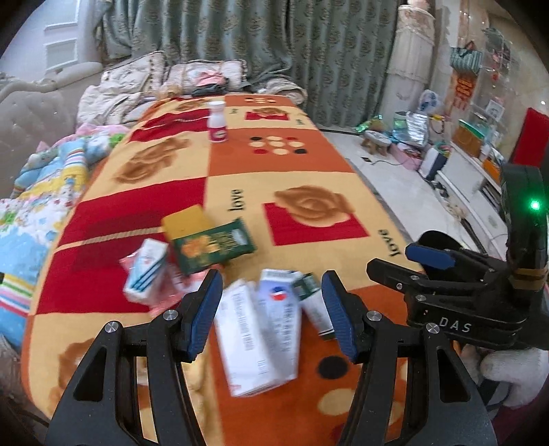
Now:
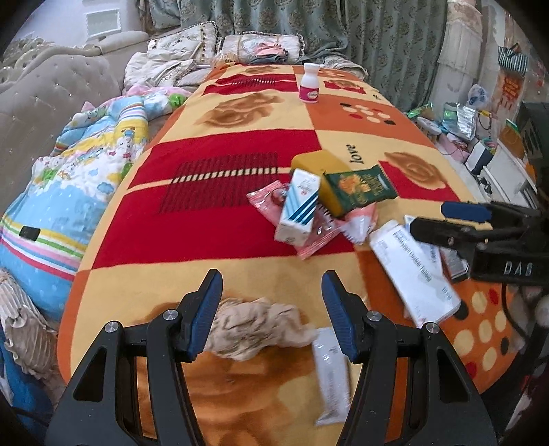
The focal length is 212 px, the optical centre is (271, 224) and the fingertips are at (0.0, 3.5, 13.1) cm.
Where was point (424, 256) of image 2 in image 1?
[259, 320]
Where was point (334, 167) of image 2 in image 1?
[196, 225]
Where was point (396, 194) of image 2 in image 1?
[256, 246]
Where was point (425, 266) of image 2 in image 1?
[252, 333]
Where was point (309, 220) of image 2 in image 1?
[146, 287]
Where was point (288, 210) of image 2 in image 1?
[132, 279]
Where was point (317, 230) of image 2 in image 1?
[166, 291]
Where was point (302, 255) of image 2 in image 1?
[154, 312]
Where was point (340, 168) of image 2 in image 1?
[201, 226]
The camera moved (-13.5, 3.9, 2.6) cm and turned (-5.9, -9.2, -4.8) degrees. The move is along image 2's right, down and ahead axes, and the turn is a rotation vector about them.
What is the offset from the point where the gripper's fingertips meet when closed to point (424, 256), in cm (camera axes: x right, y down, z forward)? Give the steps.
In image 1: (259, 320)
Lens distortion: too large to triangulate
Depth by eye ≈ 15.7 cm
Right of the camera ≈ 14.2 cm
Down from the camera ≈ 3.0 cm
From the fingertips = (right, down, depth) − fingertips = (14.2, 3.0, 15.7) − (0.0, 3.5, 13.1) = (14.2, -0.5, 2.6) cm
Between the fingers? no
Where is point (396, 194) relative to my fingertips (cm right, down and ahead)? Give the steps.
In image 1: (256, 246)
Lens distortion: too large to triangulate
Depth by eye ≈ 22.7 cm
Right of the camera ≈ 15.3 cm
Down from the camera ≈ -3.7 cm
From the fingertips = (right, down, depth) − fingertips = (15.3, -3.7, 22.7) − (0.0, 3.5, 13.1) = (15.3, -7.2, 9.6) cm
Between the fingers? no
